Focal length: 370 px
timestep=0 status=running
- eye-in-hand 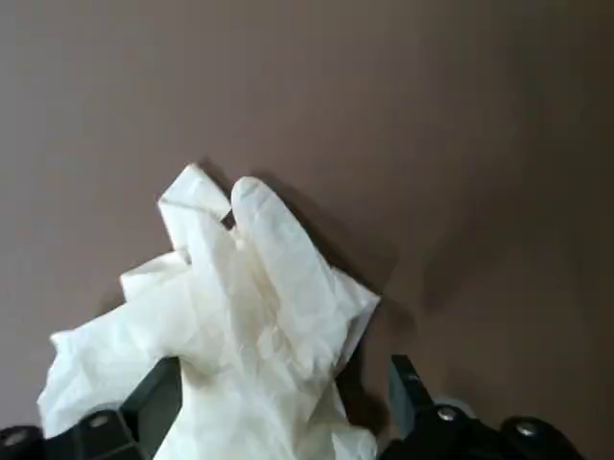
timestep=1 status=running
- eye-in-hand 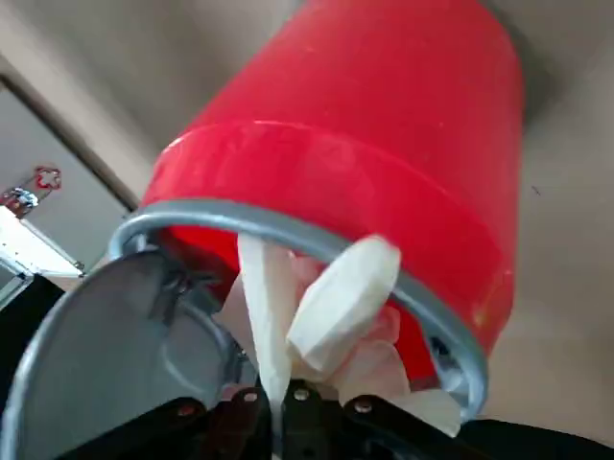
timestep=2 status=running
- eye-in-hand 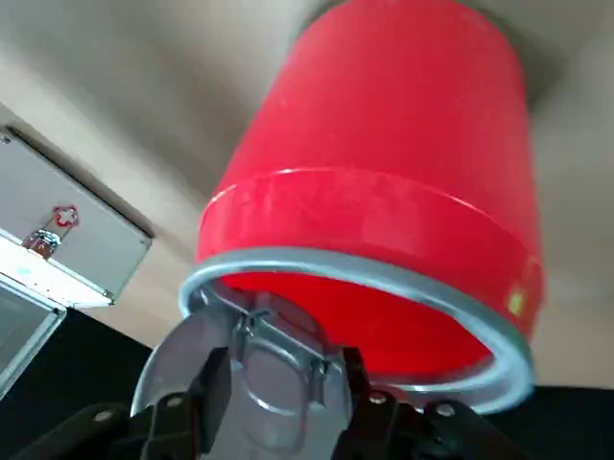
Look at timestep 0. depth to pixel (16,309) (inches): 6.3
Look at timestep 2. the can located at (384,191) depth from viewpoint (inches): 5.0
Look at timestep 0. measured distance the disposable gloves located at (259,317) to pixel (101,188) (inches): 3.6
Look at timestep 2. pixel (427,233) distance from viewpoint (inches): 4.9
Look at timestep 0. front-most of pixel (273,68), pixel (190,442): pixel (190,442)
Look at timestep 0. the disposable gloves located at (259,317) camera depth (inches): 6.2
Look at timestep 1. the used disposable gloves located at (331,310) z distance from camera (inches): 4.2
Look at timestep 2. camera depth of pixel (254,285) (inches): 8.1
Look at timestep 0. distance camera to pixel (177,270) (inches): 6.4
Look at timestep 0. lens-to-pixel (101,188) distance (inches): 6.5
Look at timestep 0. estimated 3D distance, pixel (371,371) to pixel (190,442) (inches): 3.3
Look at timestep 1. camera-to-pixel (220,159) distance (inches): 4.7
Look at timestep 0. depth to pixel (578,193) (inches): 7.5
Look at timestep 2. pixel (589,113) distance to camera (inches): 10.3
